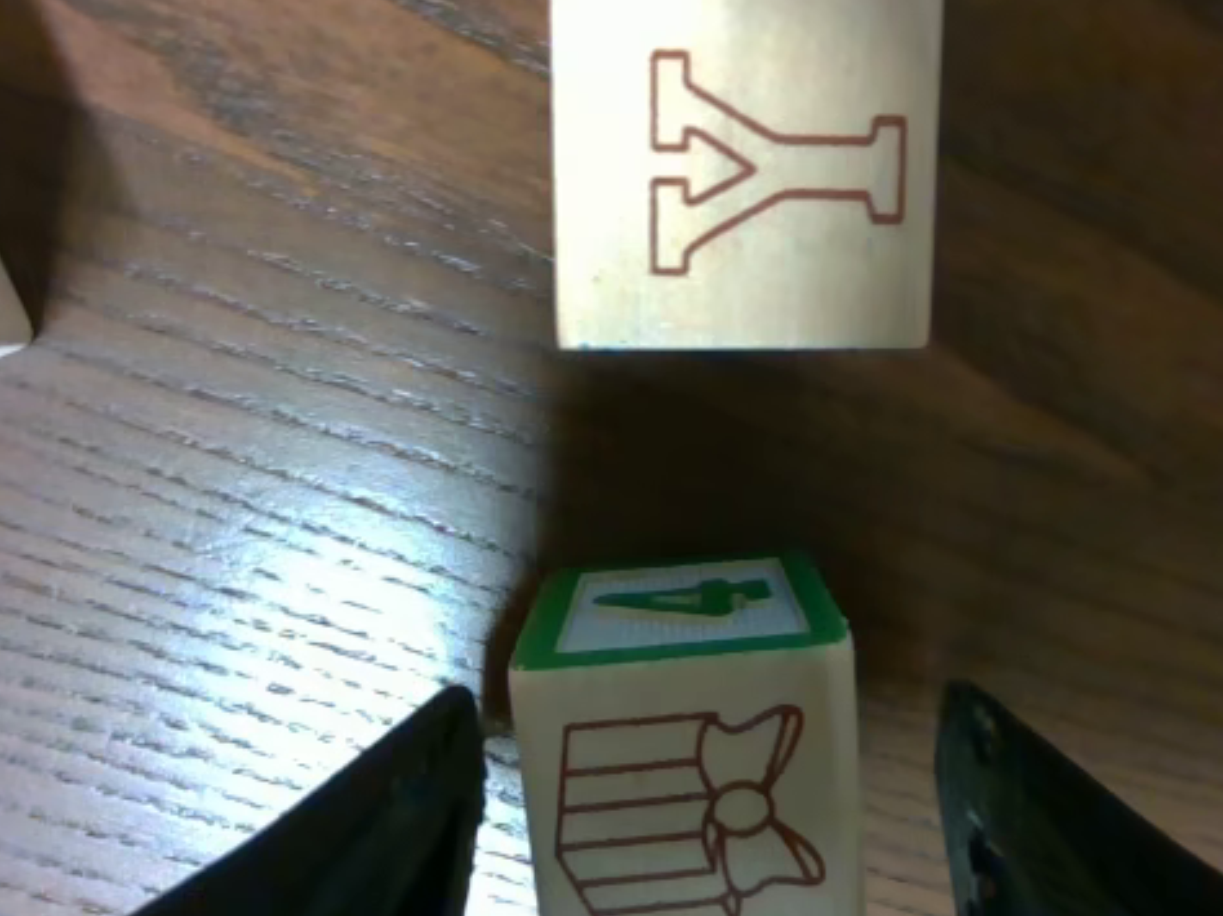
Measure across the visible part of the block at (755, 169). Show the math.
Actual span ≈ 2.9 cm
Edges: (556, 169), (935, 169)
Span in pixels = 935 - 556 = 379 px
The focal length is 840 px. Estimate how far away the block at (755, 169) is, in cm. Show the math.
Distance = focal length * actual span / span in pixels = 840 * 2.9 / 379 = 6.4 cm
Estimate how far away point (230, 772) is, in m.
0.102
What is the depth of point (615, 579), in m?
0.095
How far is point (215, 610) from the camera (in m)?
0.098
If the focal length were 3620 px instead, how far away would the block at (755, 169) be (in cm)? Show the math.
Distance = focal length * actual span / span in pixels = 3620 * 2.9 / 379 = 27.7 cm
